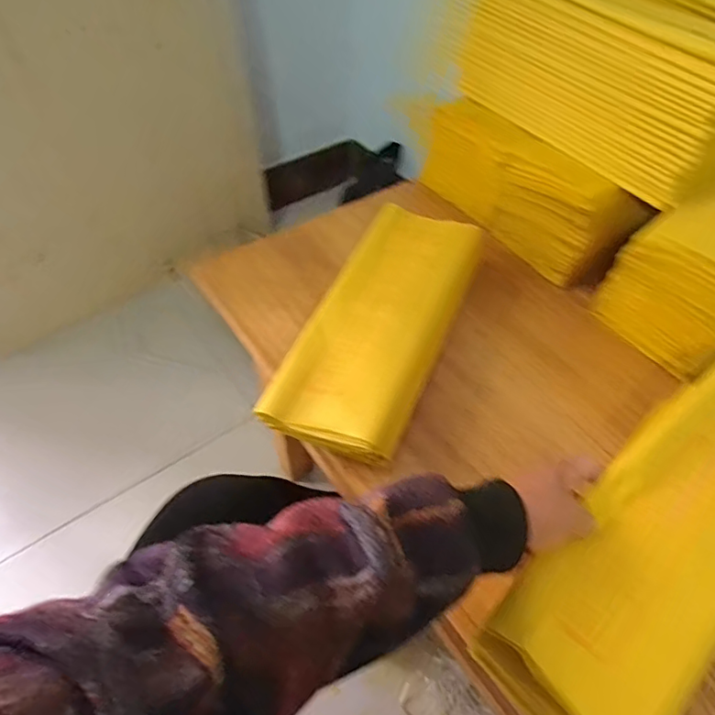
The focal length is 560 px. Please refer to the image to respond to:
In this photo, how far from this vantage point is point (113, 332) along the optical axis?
4.014 ft

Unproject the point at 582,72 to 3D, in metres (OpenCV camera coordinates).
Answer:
(0.241, -0.303, 0.588)

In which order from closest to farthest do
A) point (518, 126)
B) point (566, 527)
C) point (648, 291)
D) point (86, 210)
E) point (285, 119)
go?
1. point (566, 527)
2. point (648, 291)
3. point (518, 126)
4. point (86, 210)
5. point (285, 119)

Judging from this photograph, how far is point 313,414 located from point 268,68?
94.5 centimetres

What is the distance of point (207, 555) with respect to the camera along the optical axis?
0.949 ft

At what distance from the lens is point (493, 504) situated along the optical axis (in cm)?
37.5

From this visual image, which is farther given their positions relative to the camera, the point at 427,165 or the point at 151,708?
the point at 427,165

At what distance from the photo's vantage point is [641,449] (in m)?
0.431

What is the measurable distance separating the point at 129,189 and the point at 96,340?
320 millimetres

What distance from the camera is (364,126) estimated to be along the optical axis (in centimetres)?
138.7

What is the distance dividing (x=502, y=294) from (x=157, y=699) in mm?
523

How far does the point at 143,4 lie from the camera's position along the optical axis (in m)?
0.933

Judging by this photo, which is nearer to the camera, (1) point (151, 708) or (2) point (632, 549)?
(1) point (151, 708)

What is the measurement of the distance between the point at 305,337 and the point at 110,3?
27.38 inches

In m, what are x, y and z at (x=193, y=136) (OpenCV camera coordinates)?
(-0.324, -0.443, 1.158)

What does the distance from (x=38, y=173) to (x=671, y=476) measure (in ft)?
3.543

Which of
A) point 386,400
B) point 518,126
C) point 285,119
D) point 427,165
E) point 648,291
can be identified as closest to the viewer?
point 386,400

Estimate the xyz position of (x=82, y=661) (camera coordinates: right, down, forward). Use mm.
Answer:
(-102, 113, 214)

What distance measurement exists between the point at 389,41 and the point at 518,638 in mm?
1329

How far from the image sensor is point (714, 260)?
0.483 metres

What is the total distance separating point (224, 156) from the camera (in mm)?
1222

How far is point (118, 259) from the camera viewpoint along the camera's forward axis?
1.221 m

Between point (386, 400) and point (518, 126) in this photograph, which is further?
point (518, 126)
